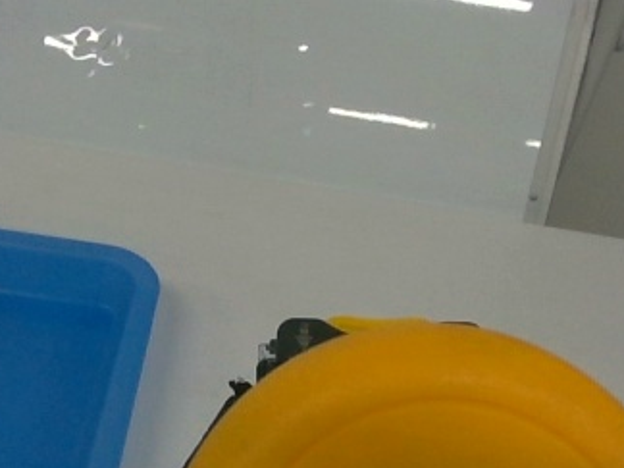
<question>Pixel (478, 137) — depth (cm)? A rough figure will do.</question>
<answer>62 cm</answer>
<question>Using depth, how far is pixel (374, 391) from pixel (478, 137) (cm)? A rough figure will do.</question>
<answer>58 cm</answer>
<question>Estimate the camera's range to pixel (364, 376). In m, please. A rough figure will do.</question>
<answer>0.06 m</answer>
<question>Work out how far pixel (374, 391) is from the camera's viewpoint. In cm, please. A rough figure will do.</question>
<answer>6 cm</answer>
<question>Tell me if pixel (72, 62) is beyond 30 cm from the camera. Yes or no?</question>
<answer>Yes</answer>
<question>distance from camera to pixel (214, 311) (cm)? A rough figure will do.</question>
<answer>47 cm</answer>
